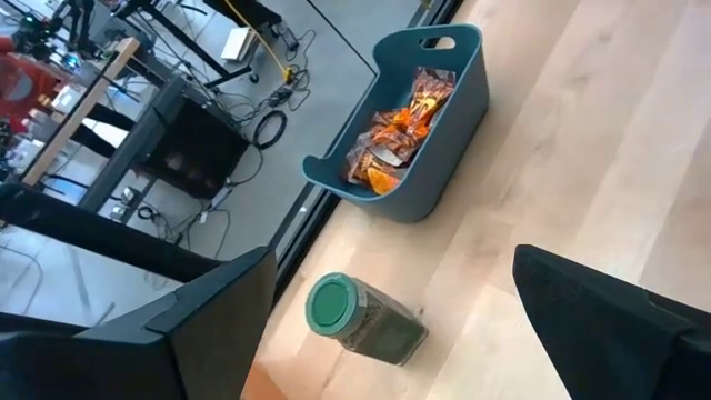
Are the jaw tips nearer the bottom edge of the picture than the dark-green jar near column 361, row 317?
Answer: no
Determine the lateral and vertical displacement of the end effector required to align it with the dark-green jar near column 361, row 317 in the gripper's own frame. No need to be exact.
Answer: 1 centimeter left; 10 centimeters down
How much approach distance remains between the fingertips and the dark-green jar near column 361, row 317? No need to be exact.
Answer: about 11 centimeters
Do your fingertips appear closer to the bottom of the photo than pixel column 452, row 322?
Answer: no
